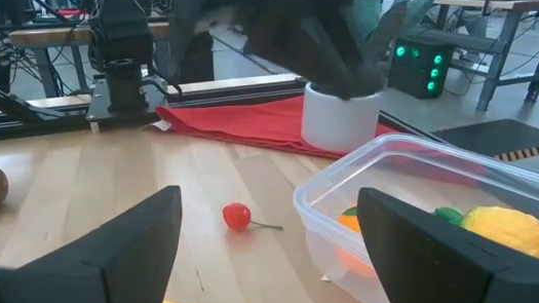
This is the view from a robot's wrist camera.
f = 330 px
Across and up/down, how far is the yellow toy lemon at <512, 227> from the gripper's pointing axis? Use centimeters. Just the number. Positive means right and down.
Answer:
(19.0, 8.0)
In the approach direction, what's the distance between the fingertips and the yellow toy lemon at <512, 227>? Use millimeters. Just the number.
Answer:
109
